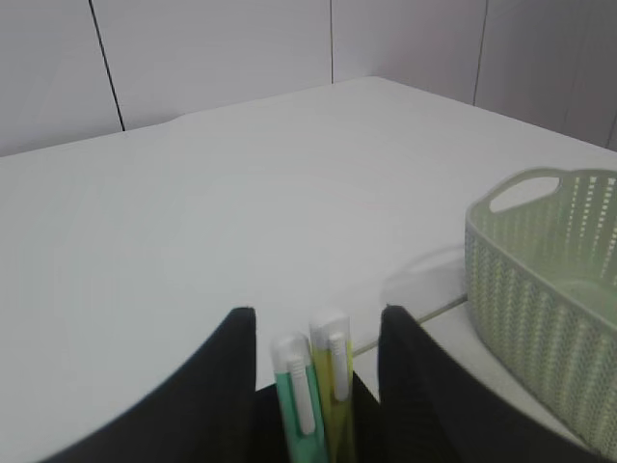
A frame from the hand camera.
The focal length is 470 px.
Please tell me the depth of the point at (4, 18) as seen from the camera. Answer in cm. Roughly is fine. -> Somewhere near 64 cm.
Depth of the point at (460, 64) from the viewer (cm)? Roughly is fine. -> It's about 110 cm away.
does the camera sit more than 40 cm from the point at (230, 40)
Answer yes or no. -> yes
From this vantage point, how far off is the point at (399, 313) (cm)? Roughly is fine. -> Around 11 cm.
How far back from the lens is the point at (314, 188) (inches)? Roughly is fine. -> About 22 in from the camera.
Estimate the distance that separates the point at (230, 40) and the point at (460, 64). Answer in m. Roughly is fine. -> Looks like 0.56 m.
